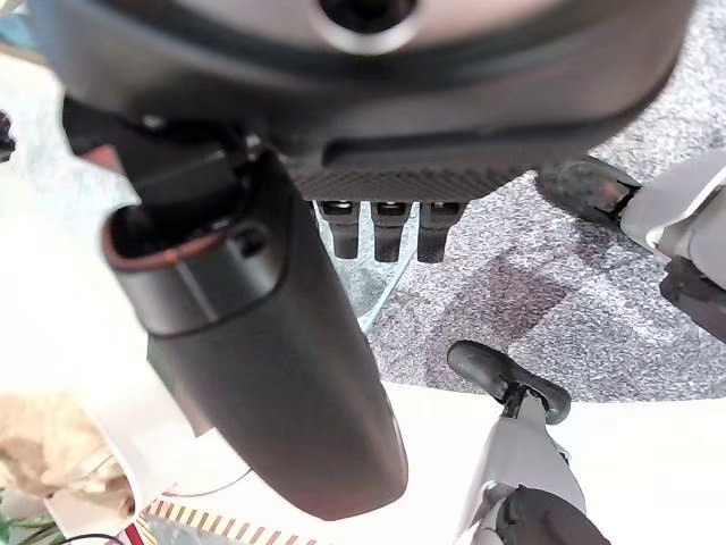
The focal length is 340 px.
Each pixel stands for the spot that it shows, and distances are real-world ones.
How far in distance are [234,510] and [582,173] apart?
1276 mm

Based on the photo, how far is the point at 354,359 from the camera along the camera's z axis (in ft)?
0.260

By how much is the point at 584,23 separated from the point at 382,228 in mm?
127

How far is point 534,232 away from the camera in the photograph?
53.1cm

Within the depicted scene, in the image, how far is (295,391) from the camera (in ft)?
0.231

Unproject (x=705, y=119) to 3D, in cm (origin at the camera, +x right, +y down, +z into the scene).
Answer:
(44.2, -20.8, 43.3)

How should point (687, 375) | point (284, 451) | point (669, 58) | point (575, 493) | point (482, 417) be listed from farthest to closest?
point (482, 417) → point (687, 375) → point (575, 493) → point (284, 451) → point (669, 58)

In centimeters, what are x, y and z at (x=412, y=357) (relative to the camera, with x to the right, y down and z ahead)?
(9.6, 14.2, 64.9)

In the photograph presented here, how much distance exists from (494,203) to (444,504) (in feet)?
1.936

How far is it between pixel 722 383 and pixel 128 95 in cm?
71.1

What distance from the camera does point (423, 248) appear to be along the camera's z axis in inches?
6.49

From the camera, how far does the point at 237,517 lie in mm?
1075

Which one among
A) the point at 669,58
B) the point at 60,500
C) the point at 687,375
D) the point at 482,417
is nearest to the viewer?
the point at 669,58

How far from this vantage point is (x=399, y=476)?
0.101 m

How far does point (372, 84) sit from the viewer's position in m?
0.045

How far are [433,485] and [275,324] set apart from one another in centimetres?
76.1

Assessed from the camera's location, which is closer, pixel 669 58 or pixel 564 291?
pixel 669 58

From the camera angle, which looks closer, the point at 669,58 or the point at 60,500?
the point at 669,58

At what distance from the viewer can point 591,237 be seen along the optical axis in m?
0.504

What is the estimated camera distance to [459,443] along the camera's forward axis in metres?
0.646

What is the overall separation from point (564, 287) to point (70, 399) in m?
0.671

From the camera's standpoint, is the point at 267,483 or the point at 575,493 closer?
the point at 267,483

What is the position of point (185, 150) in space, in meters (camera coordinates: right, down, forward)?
(-0.027, -0.020, 0.052)
